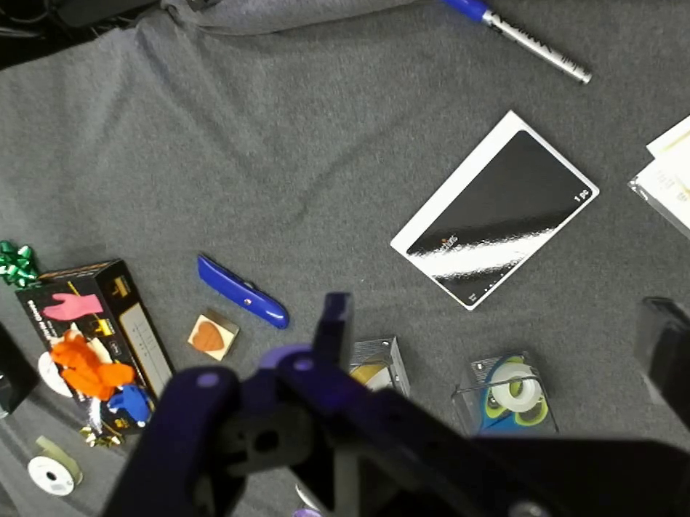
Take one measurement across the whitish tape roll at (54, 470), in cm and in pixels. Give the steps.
Actual size ~ 8.1 cm
Opposite edges: (36, 457), (74, 488)
Size in pixels = sqrt((74 - 36)**2 + (488 - 457)**2) = 49 px
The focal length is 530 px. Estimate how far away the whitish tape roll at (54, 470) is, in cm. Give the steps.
Depth = focal length * actual size / size in pixels = 530 * 8.1 / 49 = 87.6 cm
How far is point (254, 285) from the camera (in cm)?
68.0
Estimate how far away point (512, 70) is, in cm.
52.1
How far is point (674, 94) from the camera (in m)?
0.502
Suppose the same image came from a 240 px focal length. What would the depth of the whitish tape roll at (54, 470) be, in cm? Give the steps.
Depth = focal length * actual size / size in pixels = 240 * 8.1 / 49 = 39.7 cm
